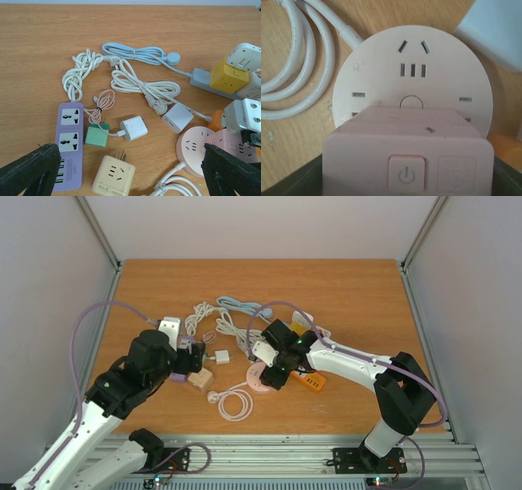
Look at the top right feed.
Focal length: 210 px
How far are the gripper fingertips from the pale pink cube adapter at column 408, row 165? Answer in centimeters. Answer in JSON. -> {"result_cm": 2.9}
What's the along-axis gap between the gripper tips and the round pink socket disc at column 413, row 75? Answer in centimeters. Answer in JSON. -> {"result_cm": 4.5}
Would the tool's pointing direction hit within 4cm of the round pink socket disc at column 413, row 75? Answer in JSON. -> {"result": true}
